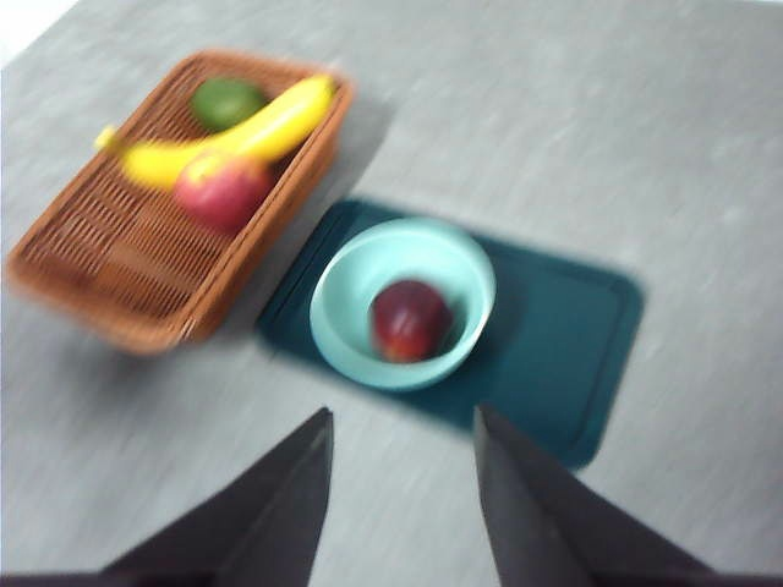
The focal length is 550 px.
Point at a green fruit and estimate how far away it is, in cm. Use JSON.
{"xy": [226, 100], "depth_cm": 50.8}
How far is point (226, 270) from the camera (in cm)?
40.4
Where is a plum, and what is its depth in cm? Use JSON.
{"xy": [410, 318], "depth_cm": 36.3}
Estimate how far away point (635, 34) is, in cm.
55.1
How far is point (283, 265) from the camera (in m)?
0.47
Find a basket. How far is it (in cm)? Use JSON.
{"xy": [111, 275], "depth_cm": 48.4}
